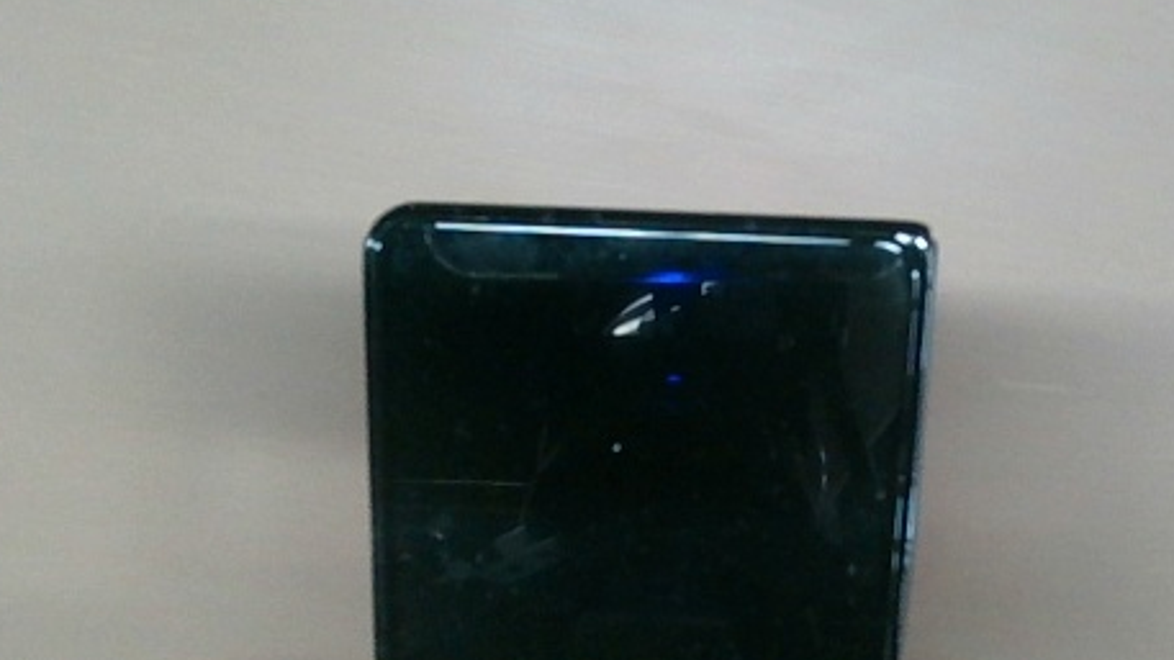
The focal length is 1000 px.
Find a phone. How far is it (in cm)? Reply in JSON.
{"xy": [646, 417], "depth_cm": 12.6}
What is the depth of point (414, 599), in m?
0.131
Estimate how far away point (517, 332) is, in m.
0.123
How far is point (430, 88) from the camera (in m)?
0.168
